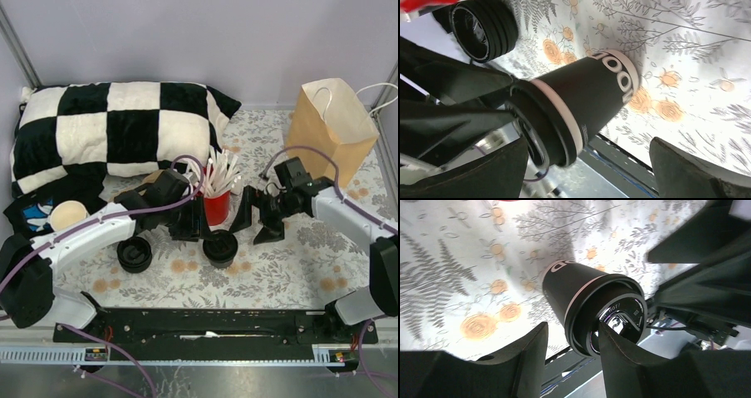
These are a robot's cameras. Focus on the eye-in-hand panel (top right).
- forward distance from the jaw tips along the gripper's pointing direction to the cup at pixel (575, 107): 3 centimeters
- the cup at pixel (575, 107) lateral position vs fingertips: 1 centimeter left
